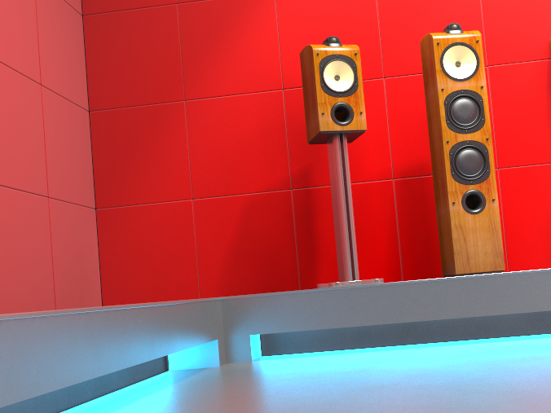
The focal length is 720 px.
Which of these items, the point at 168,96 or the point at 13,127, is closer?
the point at 13,127

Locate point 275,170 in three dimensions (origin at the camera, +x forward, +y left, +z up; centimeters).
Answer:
(358, 0, 18)

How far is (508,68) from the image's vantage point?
136 inches

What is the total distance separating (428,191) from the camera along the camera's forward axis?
3.45m

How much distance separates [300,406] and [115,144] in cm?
246

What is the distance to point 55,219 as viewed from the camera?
3262 mm

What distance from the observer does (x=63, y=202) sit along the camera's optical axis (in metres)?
3.37

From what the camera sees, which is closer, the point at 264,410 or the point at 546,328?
the point at 264,410

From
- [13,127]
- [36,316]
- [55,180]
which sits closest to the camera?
[36,316]

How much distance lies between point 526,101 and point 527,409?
96.0 inches

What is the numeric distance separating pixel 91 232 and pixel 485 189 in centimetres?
192

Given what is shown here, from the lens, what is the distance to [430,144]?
311cm

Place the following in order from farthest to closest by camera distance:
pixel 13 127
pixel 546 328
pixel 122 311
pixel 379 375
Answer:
pixel 13 127 → pixel 546 328 → pixel 379 375 → pixel 122 311

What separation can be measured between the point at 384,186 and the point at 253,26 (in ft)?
3.40

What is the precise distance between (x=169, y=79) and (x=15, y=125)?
930 mm

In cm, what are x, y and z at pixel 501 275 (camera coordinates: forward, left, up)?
(259, -83, -25)

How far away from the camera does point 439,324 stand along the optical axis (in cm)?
280

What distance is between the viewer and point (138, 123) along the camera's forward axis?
3725 mm

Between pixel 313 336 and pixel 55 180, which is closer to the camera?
pixel 313 336

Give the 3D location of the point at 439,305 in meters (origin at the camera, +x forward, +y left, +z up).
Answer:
(2.62, -0.61, -0.36)

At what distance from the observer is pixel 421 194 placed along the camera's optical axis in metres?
3.45

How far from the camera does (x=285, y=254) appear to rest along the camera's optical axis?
353 centimetres

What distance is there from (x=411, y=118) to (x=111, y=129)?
151 centimetres
